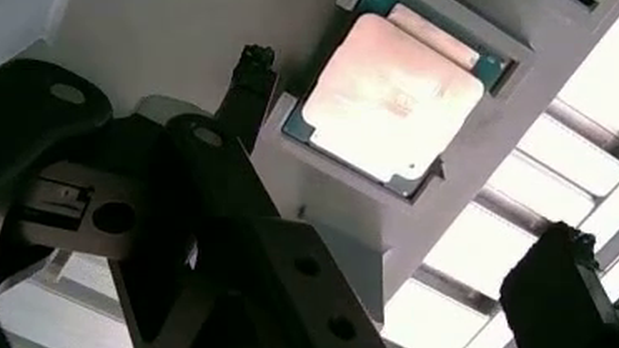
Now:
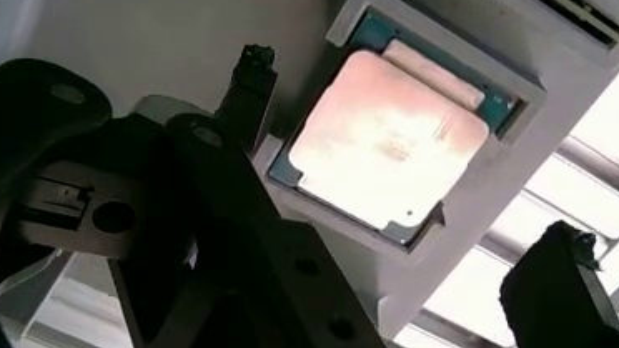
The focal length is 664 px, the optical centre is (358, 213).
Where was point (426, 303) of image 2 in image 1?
[427, 258]
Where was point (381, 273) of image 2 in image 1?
[385, 226]
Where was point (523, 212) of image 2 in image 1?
[515, 170]
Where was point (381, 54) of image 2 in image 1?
[386, 16]
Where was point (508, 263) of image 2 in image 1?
[502, 224]
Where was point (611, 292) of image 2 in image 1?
[598, 247]
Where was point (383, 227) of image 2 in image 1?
[387, 180]
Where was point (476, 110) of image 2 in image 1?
[472, 70]
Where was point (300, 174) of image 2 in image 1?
[312, 129]
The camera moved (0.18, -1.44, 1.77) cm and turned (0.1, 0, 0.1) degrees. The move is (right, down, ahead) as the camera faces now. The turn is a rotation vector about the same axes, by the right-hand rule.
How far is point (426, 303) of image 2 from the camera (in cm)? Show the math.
Same point in image 1: (427, 258)
Lens distortion: small
Corrected for the turn = (427, 258) rotated by (-0.1, 0, -0.1) degrees = (427, 259)
Parallax in y = 259 − 303 = -44 px
Pixels from centre = 259 − 213 = 46 px
Depth = (focal length × move down − pixels from centre × move ahead) ÷ parallax = (664 × (-1.44) − 46 × 1.77) ÷ (-44) = (-956.16 − 81.42) ÷ (-44) = -1037.58 ÷ (-44) = 23.6 cm
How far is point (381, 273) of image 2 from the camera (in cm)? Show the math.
Same point in image 1: (385, 226)
Lens distortion: small
Corrected for the turn = (385, 226) rotated by (-0.1, 0, -0.1) degrees = (385, 227)
Parallax in y = 227 − 273 = -46 px
Pixels from centre = 227 − 213 = 14 px
Depth = (focal length × move down − pixels from centre × move ahead) ÷ parallax = (664 × (-1.44) − 14 × 1.77) ÷ (-46) = (-956.16 − 24.78) ÷ (-46) = -980.94 ÷ (-46) = 21.3 cm
